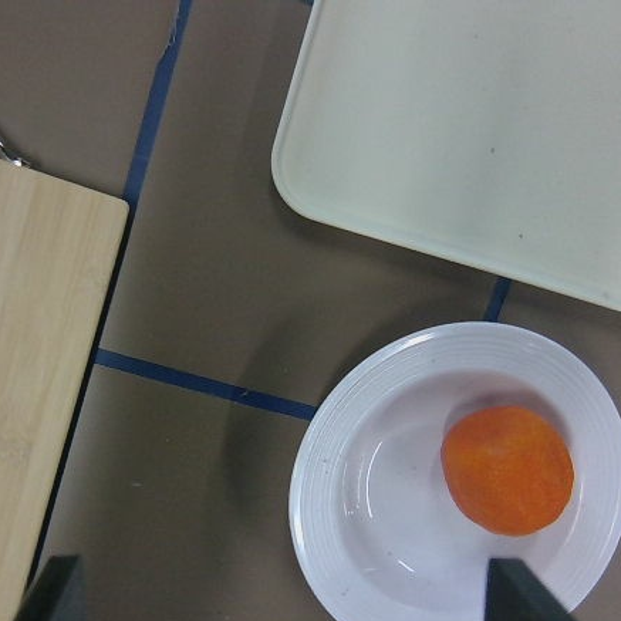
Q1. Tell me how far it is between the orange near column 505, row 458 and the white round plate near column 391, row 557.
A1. around 106 mm

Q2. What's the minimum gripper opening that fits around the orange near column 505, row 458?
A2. around 72 mm

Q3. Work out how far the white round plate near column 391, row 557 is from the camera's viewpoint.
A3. around 437 mm

